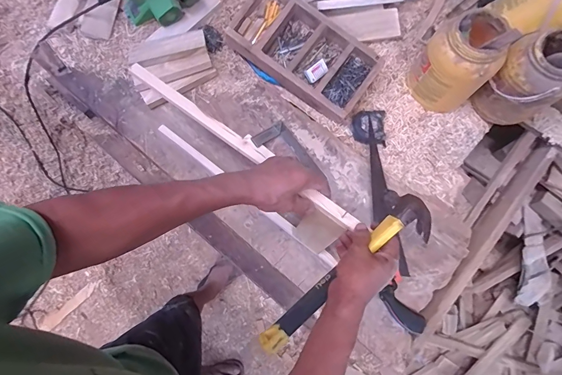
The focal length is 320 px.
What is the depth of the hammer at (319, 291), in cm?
50.6
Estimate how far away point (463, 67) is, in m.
0.701
